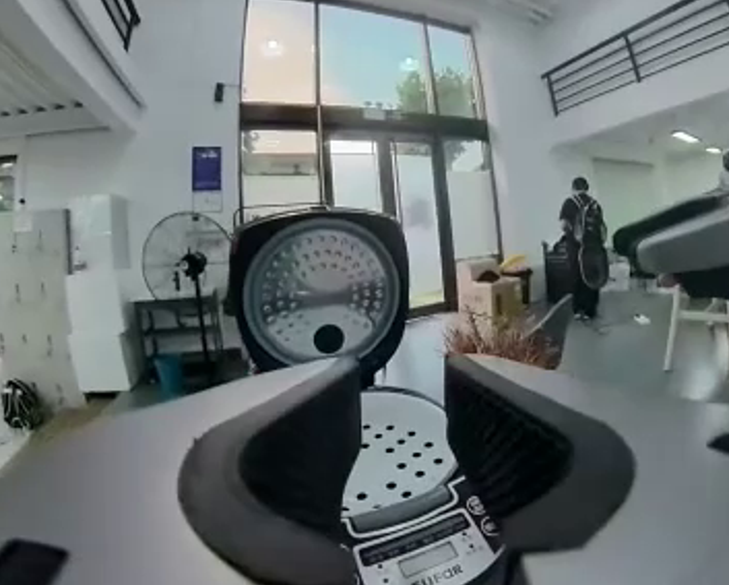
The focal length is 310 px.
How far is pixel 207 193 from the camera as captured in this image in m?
2.860

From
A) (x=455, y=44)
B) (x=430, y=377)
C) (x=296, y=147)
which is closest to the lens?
(x=430, y=377)

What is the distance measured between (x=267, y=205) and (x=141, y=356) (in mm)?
1954

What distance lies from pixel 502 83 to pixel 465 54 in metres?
0.823

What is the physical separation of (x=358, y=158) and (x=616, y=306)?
3754mm

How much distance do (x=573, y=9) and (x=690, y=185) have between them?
3694 mm

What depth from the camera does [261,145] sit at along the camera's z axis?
3.187m

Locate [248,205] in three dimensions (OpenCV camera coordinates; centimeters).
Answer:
(-127.9, -89.8, 324.8)

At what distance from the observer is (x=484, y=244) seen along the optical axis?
4.371 meters

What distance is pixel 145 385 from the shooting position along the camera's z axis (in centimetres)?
262.1

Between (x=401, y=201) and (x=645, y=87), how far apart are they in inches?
150.21

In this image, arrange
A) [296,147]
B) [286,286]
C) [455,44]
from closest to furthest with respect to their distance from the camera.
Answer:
[286,286] < [296,147] < [455,44]

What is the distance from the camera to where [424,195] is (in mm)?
3949

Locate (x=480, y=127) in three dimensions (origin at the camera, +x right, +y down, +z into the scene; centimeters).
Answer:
(176.7, -247.6, 407.5)

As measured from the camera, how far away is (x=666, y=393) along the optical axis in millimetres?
1491

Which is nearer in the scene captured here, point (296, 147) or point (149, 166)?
point (149, 166)

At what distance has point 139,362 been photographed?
8.755ft

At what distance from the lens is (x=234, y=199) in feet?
9.729

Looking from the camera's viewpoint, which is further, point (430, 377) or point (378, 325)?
point (430, 377)

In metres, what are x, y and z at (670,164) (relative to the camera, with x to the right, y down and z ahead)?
(5.388, -1.913, 3.657)

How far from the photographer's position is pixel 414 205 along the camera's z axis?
3.918 meters

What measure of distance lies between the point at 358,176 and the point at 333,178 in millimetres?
317

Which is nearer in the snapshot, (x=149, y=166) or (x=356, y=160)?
(x=149, y=166)
